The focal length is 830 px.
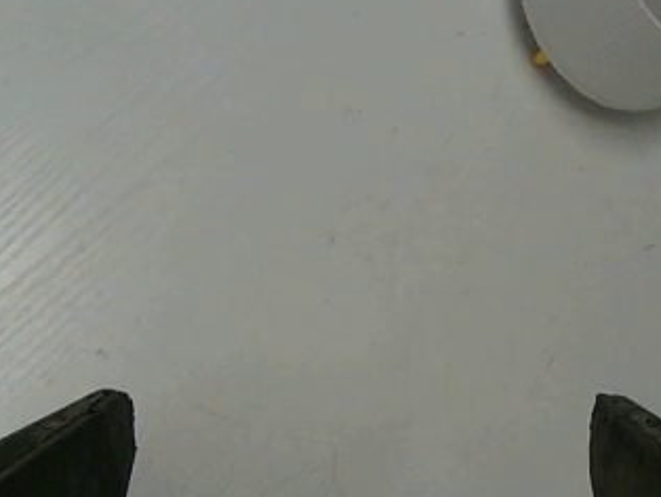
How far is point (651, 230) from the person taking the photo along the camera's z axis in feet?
1.737

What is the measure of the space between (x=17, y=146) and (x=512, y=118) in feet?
0.913

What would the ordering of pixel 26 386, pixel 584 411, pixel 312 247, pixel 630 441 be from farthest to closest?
pixel 584 411, pixel 312 247, pixel 26 386, pixel 630 441

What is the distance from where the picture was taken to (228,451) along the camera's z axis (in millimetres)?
383

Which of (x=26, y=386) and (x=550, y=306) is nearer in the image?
(x=26, y=386)

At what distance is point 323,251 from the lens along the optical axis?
42.7 centimetres

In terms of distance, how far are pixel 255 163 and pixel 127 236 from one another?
0.076 m

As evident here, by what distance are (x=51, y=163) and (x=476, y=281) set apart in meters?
0.229

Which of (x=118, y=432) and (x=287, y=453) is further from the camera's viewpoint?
(x=287, y=453)

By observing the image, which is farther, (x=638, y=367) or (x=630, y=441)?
(x=638, y=367)

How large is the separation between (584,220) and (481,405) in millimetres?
142

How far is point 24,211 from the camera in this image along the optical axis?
0.372m

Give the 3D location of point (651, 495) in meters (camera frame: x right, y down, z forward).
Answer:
(0.044, 0.034, 0.108)

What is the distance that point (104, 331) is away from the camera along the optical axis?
1.224 ft

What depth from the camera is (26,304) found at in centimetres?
36.3

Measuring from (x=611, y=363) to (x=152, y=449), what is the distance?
28.0cm

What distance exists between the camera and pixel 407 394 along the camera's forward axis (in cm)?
42.8

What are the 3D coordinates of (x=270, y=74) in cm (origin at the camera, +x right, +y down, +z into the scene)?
(-3.0, -8.9, 43.9)

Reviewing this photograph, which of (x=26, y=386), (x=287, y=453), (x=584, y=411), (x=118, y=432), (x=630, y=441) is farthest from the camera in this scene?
(x=584, y=411)

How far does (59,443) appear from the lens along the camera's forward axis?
0.392ft

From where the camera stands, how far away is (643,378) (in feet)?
1.637

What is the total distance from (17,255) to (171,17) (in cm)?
14.2

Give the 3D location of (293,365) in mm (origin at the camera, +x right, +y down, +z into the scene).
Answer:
(-18, 58, 406)
